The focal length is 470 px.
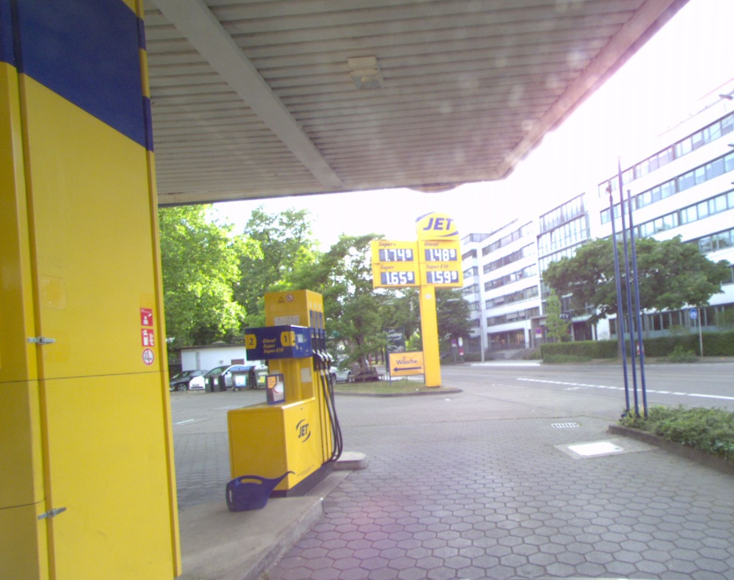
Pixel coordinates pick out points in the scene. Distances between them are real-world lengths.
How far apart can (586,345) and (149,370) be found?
44.2 m

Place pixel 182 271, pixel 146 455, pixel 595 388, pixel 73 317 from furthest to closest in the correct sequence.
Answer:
pixel 182 271 > pixel 595 388 > pixel 146 455 > pixel 73 317

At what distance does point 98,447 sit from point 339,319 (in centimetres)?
2320

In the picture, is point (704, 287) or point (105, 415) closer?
point (105, 415)

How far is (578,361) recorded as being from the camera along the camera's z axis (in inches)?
1409

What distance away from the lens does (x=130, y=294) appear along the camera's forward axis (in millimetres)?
2948

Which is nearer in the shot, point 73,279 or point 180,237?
point 73,279

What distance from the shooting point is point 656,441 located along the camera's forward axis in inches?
238

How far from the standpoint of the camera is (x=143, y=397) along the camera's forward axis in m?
2.80

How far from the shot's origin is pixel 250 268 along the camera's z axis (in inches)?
2874

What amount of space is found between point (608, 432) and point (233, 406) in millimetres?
15945

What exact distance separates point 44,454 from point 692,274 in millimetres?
33335

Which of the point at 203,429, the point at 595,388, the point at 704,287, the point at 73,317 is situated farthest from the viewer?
the point at 704,287

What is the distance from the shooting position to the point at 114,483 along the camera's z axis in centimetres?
261

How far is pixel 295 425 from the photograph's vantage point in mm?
5206

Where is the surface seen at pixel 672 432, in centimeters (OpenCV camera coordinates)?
(454, 209, 602)

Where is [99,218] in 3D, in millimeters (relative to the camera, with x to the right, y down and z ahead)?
(-1319, -345, 2831)

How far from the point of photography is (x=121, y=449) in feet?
8.84

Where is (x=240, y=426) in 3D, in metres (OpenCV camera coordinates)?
(-1.24, 1.41, 5.07)

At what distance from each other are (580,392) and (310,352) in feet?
46.0

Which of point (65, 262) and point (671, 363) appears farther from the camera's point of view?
point (671, 363)

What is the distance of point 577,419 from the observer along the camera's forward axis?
10.2m

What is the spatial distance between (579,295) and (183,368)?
30631 millimetres
